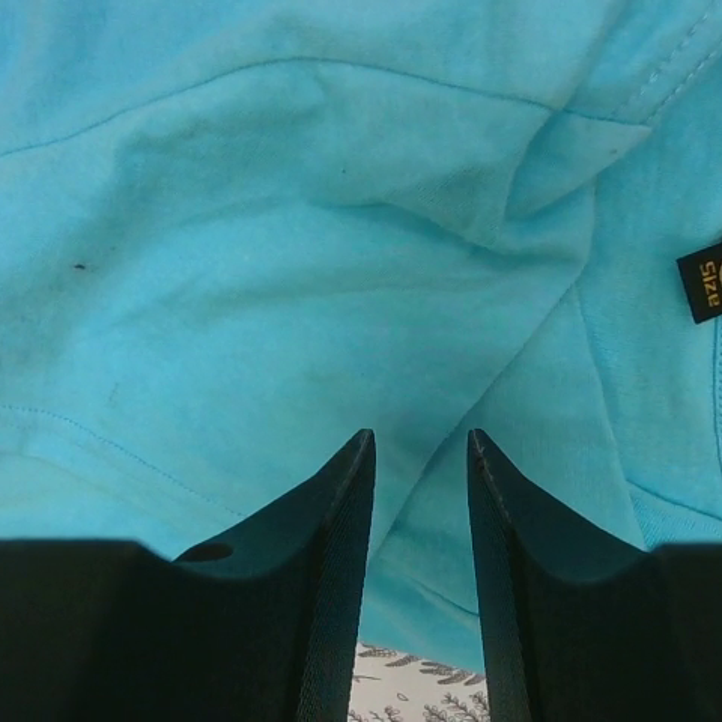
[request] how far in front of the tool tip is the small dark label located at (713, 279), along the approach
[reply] Around 2.1 cm to go.
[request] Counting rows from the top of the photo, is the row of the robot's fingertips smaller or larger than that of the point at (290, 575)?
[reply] The row number is smaller for the robot's fingertips.
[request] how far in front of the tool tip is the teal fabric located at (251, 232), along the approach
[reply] Around 4.5 cm to go.
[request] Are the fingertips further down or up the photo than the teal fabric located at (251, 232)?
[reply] In the photo, the fingertips appear further down.
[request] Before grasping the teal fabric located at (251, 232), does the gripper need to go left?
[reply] Yes
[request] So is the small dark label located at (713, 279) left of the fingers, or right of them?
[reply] I'd say right.
